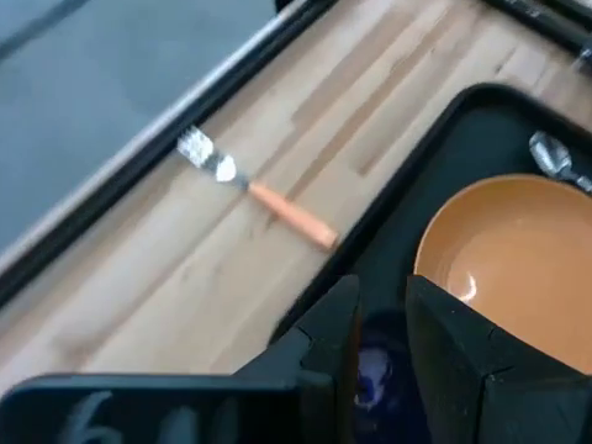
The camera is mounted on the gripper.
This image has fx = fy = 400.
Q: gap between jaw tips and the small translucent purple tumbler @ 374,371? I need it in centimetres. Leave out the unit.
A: 29.3
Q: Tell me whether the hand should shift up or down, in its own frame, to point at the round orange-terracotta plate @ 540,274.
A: down
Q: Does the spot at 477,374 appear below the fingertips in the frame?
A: yes
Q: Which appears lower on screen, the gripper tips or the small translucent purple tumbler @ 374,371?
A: the small translucent purple tumbler @ 374,371
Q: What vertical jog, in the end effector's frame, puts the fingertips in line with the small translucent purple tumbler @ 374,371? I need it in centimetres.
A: down 20.3
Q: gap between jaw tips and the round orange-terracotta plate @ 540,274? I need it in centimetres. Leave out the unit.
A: 37.1
